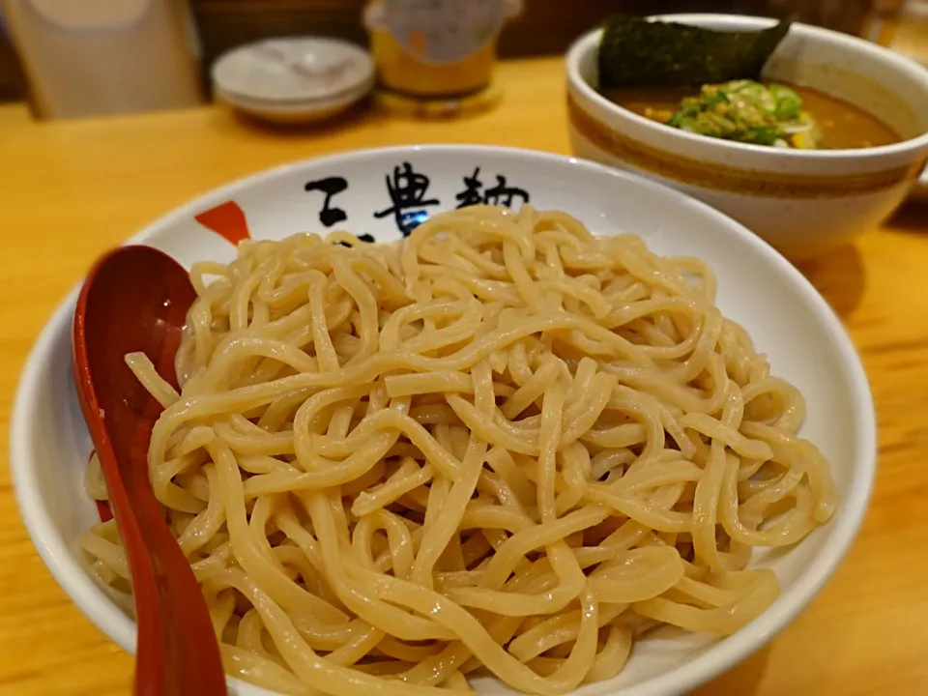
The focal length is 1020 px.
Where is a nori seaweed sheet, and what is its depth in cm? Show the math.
Pixel: (681, 53)
Edge pixels: (599, 55), (775, 47)
Size in the image = √((775 - 599)² + (55 - 47)²) = 176 px
True size ≈ 7.6 cm
Distance = focal length · true size / size in the image = 1020 · 7.6 / 176 = 44.0 cm
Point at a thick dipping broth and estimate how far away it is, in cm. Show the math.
Pixel: (814, 104)
Edge pixels: (602, 93), (901, 139)
Size in the image = √((901 - 602)² + (139 - 93)²) = 303 px
True size ≈ 12.8 cm
Distance = focal length · true size / size in the image = 1020 · 12.8 / 303 = 43.1 cm
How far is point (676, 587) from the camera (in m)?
0.294
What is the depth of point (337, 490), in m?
0.304
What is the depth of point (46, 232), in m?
0.466
